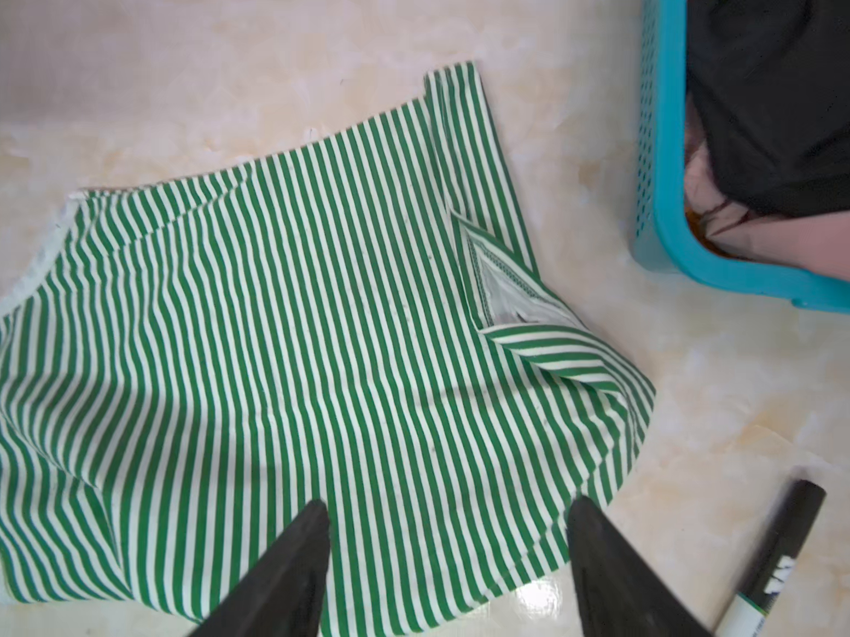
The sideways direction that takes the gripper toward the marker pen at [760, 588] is right.
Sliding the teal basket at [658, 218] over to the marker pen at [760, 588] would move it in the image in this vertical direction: down.
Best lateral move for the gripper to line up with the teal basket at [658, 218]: right.
